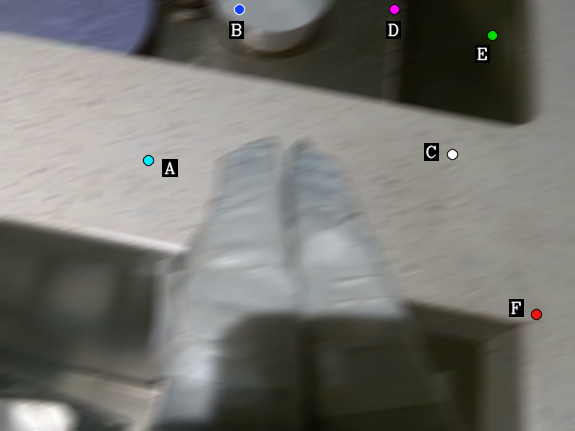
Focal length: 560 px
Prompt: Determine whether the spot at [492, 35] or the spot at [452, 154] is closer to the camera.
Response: The spot at [452, 154].

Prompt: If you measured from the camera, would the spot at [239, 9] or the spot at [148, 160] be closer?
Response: The spot at [148, 160].

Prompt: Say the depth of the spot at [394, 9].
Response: Approximately 60.4 cm.

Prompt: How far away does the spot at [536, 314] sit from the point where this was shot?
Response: Approximately 24.7 cm.

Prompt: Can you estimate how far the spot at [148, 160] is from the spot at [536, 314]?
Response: Approximately 18.1 cm.

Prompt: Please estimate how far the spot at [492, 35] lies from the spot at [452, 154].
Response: Approximately 13.0 cm.

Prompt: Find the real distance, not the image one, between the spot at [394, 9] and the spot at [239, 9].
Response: Approximately 16.7 cm.

